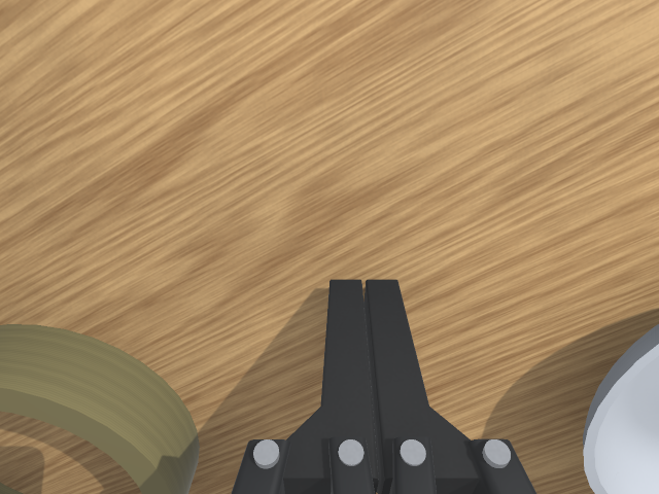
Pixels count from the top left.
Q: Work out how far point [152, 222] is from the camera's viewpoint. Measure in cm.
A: 11.3
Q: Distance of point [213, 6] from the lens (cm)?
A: 9.1
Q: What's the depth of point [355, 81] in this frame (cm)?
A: 9.8
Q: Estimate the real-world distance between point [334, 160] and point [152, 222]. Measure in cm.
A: 5.0
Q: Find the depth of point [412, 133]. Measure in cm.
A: 10.3
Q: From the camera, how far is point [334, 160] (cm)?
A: 10.6
